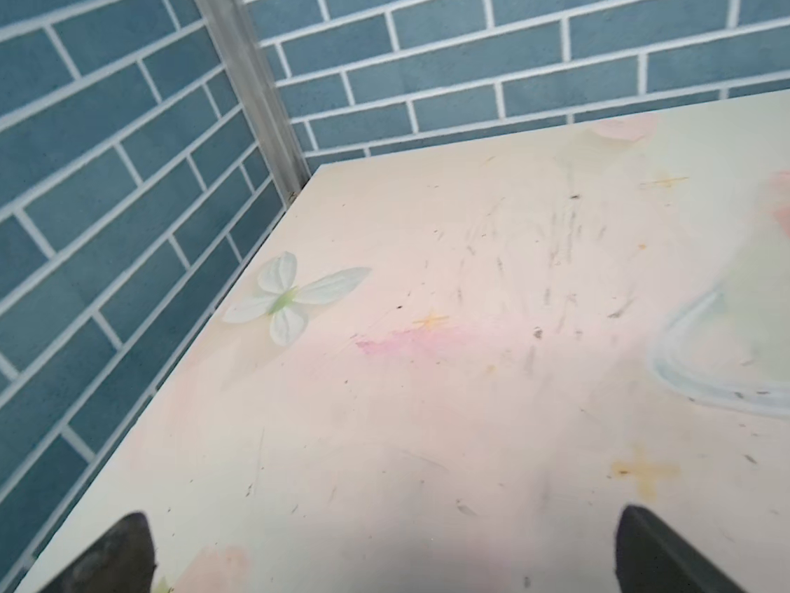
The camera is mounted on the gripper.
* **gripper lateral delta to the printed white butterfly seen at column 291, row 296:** 6.5 centimeters to the left.
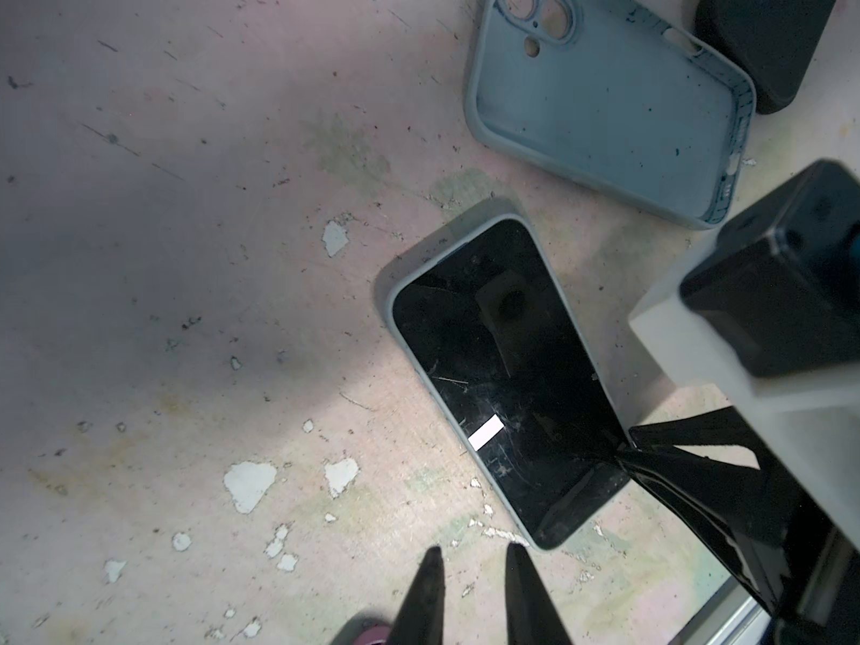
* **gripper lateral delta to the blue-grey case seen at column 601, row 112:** 6.4 centimeters to the right.
